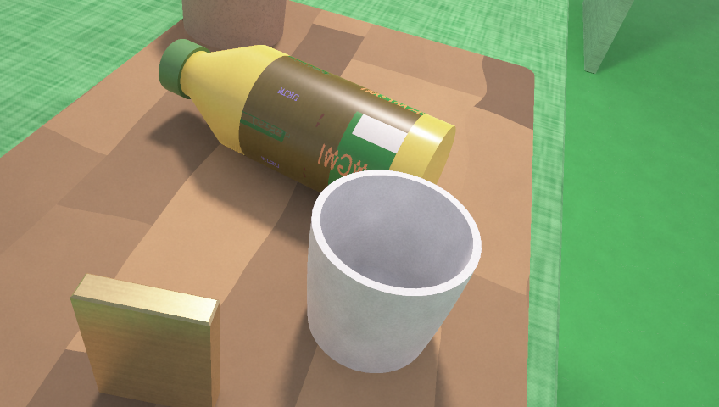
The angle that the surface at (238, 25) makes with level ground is 89°.
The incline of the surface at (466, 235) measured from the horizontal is 88°.
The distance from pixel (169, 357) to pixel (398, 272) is 11.2cm.
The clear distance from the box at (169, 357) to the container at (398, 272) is 3.8cm.
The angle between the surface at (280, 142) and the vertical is 10°.
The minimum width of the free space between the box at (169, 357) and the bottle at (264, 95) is 10.1cm.
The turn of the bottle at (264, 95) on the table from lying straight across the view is 27°.
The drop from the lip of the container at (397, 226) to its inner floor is 5.2cm.
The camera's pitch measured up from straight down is 48°.
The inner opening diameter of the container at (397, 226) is 5.7cm.
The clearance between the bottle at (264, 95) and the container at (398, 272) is 0.9cm.
